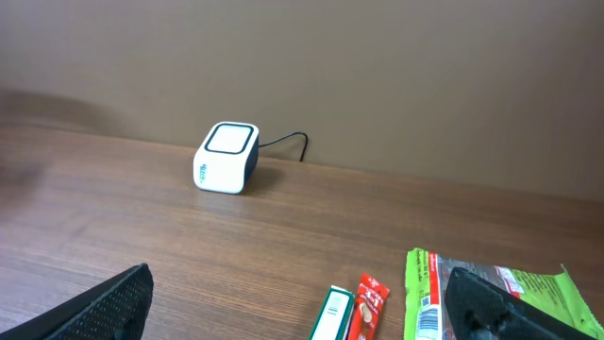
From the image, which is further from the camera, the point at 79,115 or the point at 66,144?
the point at 79,115

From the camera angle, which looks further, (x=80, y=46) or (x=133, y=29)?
(x=80, y=46)

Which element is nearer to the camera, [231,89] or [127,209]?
[127,209]

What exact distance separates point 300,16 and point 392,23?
0.157 m

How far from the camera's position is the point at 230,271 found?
0.352 meters

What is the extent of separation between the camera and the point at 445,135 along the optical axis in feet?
1.869

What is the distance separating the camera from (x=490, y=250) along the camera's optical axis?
0.409 m

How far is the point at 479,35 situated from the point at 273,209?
435 millimetres

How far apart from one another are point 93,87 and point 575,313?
887mm

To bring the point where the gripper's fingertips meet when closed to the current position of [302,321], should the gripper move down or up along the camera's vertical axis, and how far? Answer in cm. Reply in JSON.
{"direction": "down", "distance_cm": 11.4}

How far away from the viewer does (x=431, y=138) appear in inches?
22.71

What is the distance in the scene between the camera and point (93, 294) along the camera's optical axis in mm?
72

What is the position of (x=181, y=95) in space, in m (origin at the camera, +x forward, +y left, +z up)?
(0.652, 0.251, 0.156)

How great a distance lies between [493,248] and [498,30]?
0.341 meters

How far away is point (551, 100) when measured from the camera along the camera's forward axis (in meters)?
0.509

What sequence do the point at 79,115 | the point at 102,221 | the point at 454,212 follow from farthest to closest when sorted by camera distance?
the point at 79,115 > the point at 454,212 > the point at 102,221

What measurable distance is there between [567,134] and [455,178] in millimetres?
192

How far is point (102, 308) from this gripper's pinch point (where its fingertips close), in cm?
5.2

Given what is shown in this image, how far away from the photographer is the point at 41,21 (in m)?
0.643

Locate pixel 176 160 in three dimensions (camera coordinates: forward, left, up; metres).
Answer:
(0.626, 0.250, 0.018)

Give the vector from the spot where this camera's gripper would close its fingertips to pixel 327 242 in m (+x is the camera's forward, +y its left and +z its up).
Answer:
(0.315, -0.039, -0.063)

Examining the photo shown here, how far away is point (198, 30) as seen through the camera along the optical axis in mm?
585

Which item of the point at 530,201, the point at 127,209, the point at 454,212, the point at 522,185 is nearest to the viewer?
the point at 127,209

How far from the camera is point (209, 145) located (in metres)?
0.521

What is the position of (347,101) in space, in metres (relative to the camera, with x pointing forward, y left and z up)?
(0.581, -0.092, 0.128)

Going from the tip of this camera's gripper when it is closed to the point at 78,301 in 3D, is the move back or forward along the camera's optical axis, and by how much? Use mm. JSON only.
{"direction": "back", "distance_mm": 27}

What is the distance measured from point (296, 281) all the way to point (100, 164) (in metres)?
0.470
